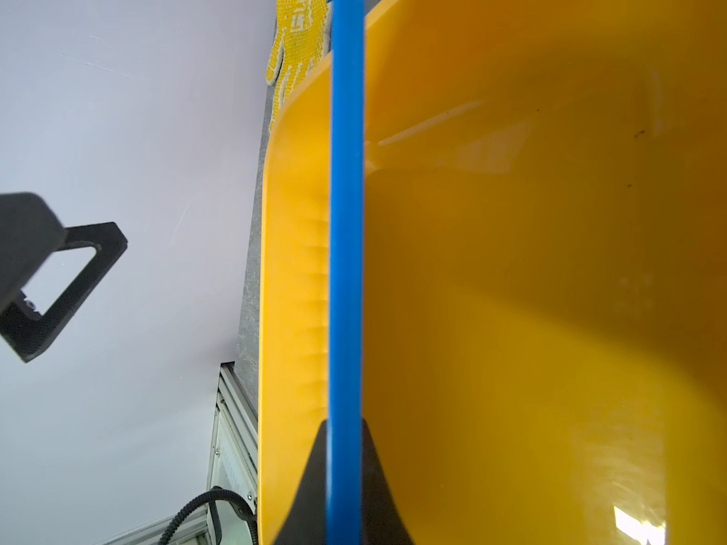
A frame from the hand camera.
measured depth of the box floor at [560, 282] - 138 mm
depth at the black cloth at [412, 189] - black cloth not found
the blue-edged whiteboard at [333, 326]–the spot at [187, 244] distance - not in this picture
spatial distance the spot at [80, 86] to the spot at [589, 141] - 472 mm
